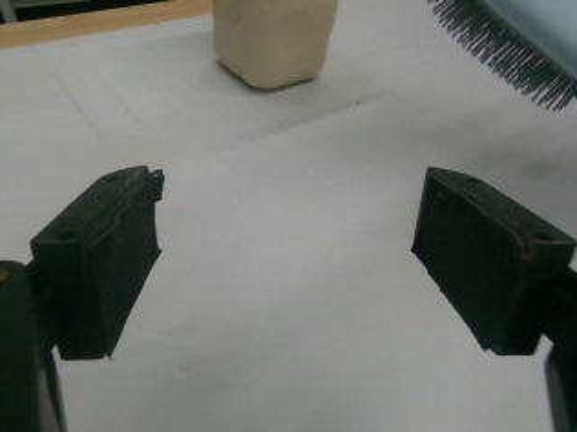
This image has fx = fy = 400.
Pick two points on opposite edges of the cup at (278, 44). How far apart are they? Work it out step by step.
True span ≈ 9.5 cm
Edge pixels: (214, 44), (327, 44)
Span in the image = 327 - 214 = 113 px
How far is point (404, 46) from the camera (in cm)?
43.1
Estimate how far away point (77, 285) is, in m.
0.073
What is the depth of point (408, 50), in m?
0.425
